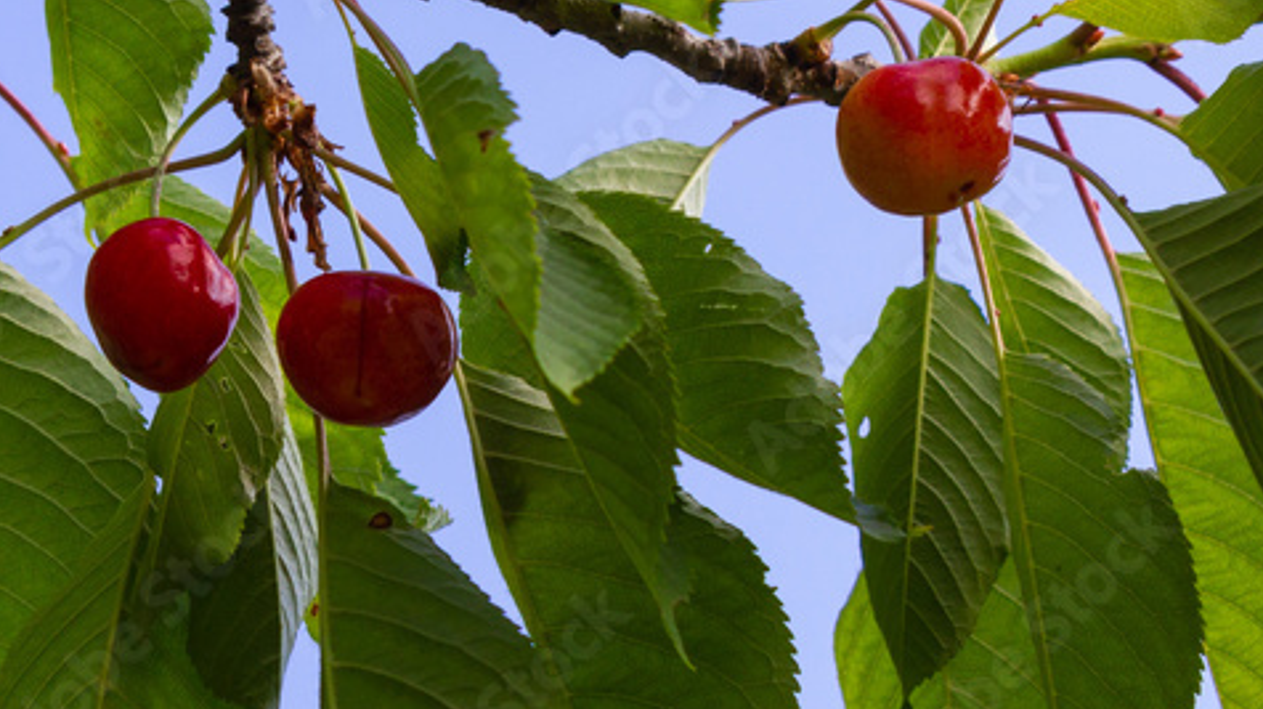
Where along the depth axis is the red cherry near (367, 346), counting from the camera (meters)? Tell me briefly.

The distance from the camera to the red cherry near (367, 346) is 0.344 meters.

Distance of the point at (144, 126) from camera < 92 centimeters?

yes

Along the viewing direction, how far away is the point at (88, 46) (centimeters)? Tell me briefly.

The point at (88, 46) lies at roughly 39.9 centimeters from the camera.

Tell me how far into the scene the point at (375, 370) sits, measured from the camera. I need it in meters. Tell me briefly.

Measured from the camera, the point at (375, 370) is 0.344 meters away.

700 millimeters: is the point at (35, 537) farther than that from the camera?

no

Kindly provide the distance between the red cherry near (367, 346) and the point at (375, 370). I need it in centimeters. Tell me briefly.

The red cherry near (367, 346) and the point at (375, 370) are 0.3 centimeters apart.

